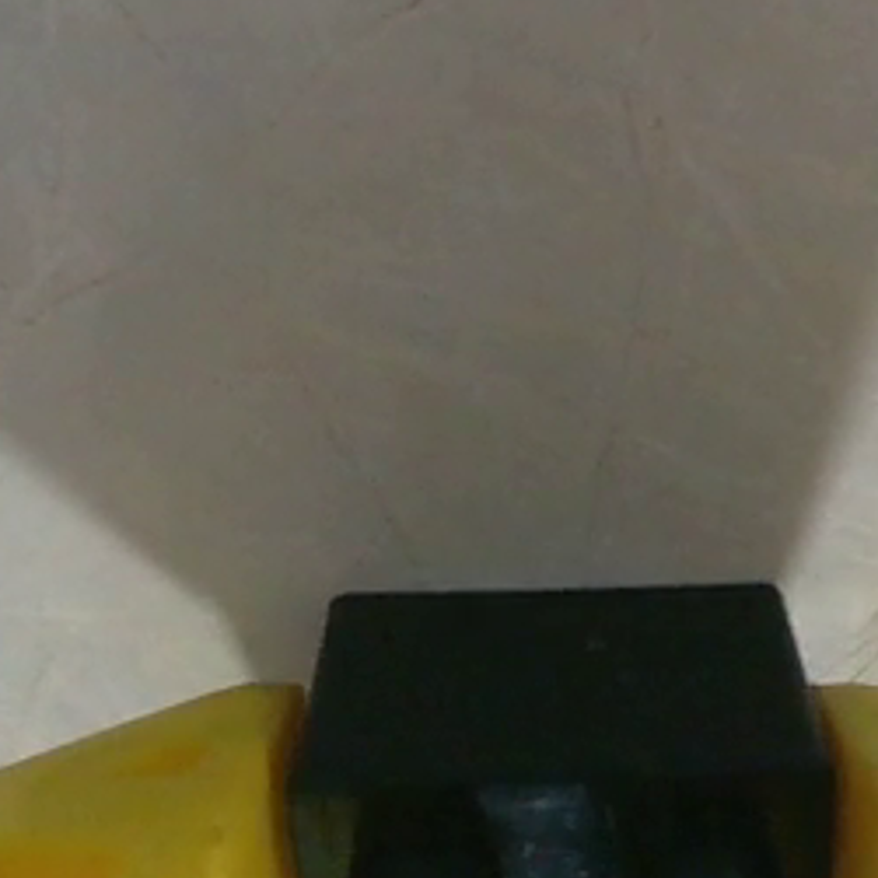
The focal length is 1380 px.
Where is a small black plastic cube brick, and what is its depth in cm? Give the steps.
Pixel: (557, 795)
Edge pixels: (295, 830), (830, 830)
Size in the image = 830 − 295 = 535 px
Actual size ≈ 3.1 cm
Depth = focal length × actual size ÷ size in the image = 1380 × 3.1 ÷ 535 = 8.0 cm
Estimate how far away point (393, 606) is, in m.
0.094
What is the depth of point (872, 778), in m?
0.076
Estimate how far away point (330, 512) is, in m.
0.093
